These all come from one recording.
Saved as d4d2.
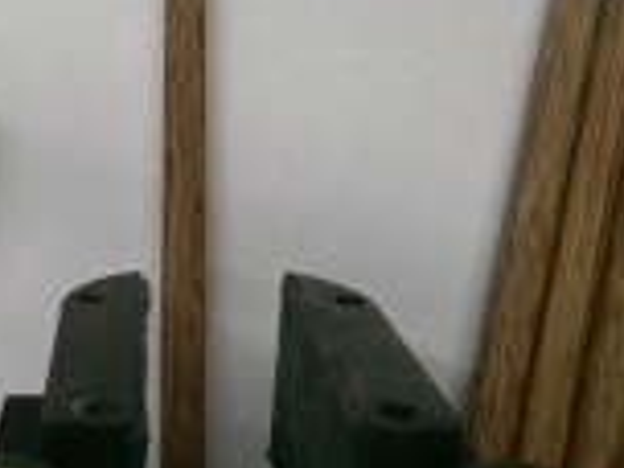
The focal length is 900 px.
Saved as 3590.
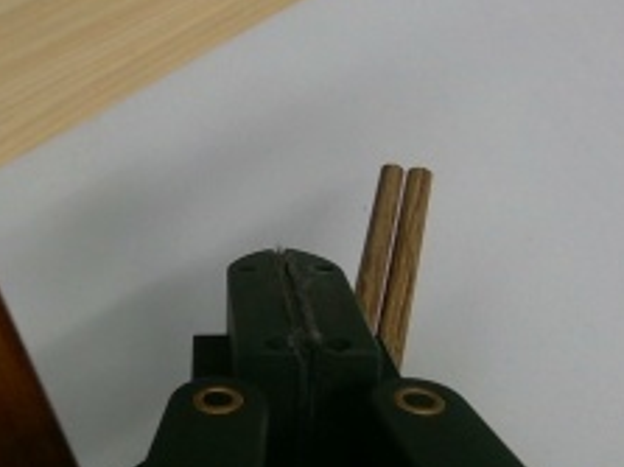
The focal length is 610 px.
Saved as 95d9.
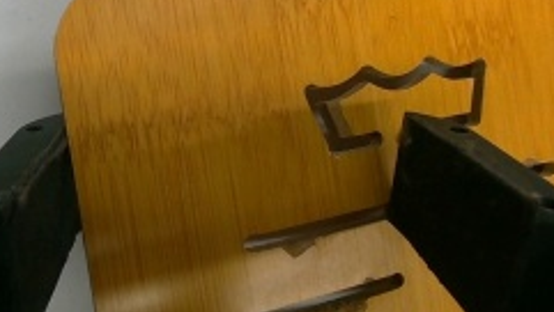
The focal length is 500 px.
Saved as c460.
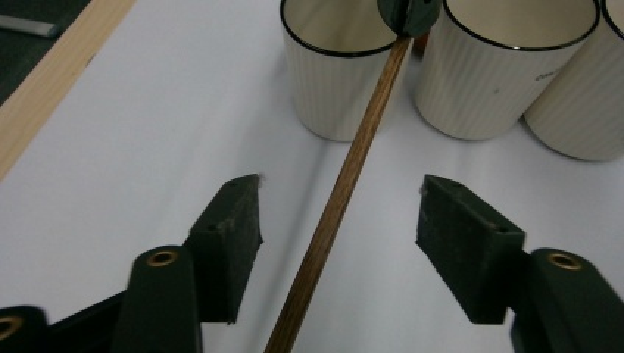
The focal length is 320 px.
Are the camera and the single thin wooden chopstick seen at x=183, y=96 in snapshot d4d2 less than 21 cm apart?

yes

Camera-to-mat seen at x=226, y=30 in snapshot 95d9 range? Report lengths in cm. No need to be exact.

Looking through the camera, the mat seen at x=226, y=30 in snapshot 95d9 is about 11 cm away.

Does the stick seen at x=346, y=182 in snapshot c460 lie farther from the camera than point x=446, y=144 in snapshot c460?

no

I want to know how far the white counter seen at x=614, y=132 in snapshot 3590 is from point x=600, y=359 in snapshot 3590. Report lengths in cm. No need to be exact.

Going straight from the white counter seen at x=614, y=132 in snapshot 3590 to point x=600, y=359 in snapshot 3590 covers 7 cm.

